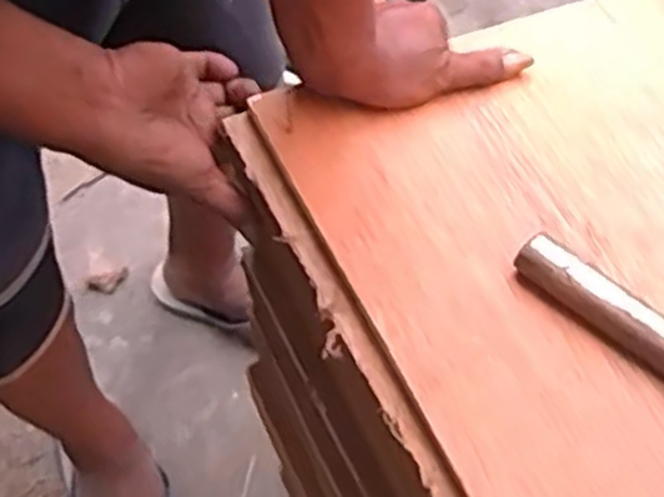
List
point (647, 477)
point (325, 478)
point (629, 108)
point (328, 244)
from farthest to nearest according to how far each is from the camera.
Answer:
point (325, 478) > point (629, 108) > point (328, 244) > point (647, 477)

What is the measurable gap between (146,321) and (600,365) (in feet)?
2.636

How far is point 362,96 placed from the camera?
545 mm

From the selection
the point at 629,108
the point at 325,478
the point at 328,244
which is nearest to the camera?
the point at 328,244

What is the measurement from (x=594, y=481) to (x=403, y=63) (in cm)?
27.8

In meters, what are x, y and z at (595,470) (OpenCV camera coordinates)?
(0.129, 0.108, 0.419)

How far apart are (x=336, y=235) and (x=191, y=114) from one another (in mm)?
151

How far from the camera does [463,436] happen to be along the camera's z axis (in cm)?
43.4

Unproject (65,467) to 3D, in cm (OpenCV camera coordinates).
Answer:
(-29.2, 24.3, 105.1)

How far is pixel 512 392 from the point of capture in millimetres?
447

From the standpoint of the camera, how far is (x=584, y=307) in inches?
18.08

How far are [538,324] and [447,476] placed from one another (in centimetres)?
9.7

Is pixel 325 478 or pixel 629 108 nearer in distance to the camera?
pixel 629 108

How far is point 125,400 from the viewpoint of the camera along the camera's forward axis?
1.097 m

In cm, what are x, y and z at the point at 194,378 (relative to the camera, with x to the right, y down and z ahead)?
(-16.2, 15.7, 110.9)

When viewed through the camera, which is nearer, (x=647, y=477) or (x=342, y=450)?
(x=647, y=477)

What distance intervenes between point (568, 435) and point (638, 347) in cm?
6.1

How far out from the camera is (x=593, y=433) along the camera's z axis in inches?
16.96

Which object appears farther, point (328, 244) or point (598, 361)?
point (328, 244)

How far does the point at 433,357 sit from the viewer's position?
0.461 m

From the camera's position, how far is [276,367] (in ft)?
2.339

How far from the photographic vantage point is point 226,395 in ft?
3.583

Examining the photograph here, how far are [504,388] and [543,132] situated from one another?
0.623ft
